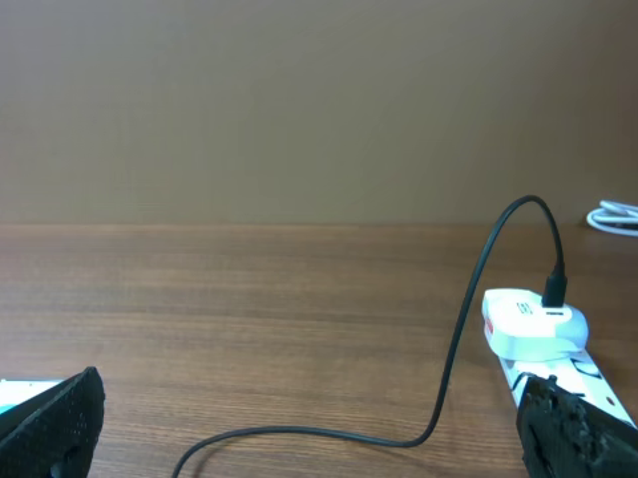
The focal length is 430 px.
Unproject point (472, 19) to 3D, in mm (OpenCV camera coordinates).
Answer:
(184, -264, 516)

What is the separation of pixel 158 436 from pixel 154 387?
5.2cm

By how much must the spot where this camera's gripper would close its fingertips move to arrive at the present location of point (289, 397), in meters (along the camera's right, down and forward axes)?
(-0.022, 0.092, 0.247)

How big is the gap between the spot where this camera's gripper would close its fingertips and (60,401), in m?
0.049

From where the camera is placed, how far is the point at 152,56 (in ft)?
1.841

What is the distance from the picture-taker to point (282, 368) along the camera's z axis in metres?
0.372

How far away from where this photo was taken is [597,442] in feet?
0.232

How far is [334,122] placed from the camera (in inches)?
22.98

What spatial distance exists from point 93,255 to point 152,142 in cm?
17.8

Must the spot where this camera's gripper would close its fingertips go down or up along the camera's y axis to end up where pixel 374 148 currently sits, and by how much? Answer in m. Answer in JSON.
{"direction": "up", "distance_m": 0.160}

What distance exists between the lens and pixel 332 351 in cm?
39.0

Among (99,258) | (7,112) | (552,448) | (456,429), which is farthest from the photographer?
(7,112)

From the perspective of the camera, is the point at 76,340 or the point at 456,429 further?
the point at 76,340

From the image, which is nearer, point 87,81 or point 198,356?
point 198,356

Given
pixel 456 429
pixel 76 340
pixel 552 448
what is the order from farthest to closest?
pixel 76 340 > pixel 456 429 > pixel 552 448

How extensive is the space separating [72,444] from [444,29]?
1.860ft

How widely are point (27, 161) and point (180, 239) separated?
27.3 cm

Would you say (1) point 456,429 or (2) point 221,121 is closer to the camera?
(1) point 456,429

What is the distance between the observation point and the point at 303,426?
12.36 inches

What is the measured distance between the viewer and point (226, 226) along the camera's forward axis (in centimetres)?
65.1

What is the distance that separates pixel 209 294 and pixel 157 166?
0.252 metres

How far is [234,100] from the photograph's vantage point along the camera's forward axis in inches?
22.81

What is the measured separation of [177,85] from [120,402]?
413mm

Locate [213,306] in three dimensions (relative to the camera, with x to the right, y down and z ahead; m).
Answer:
(-0.113, 0.072, 0.460)

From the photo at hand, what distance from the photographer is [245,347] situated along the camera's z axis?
1.310ft

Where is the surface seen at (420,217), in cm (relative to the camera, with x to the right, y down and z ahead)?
(14.9, -3.2, 63.7)

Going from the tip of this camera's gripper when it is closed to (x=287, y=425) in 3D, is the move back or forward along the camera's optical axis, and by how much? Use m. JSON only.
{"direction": "forward", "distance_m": 0.221}
